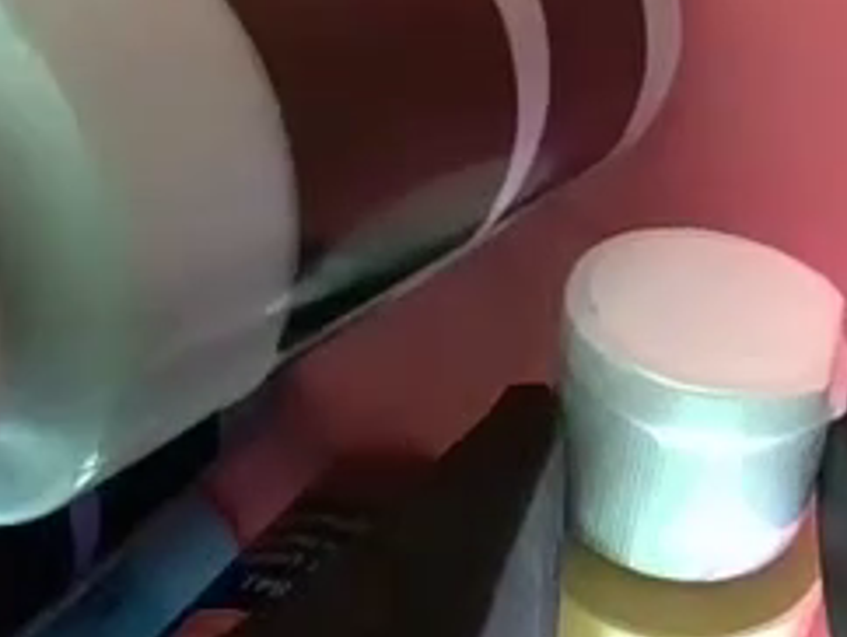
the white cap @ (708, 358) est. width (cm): 2.3
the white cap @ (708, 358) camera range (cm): 9.3
